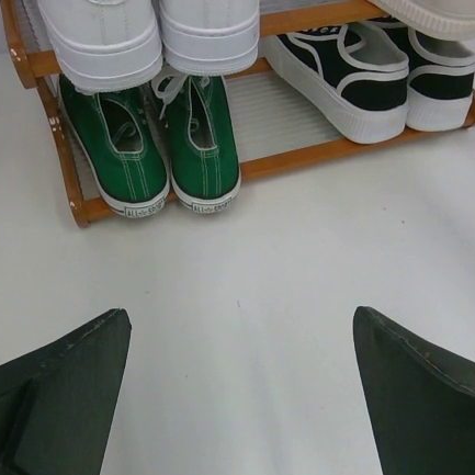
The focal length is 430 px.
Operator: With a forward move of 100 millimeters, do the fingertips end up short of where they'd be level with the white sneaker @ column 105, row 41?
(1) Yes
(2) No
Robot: (1)
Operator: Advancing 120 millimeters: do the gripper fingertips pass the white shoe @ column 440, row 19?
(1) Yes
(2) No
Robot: (2)
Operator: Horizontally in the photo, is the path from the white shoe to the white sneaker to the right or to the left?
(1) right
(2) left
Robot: (2)
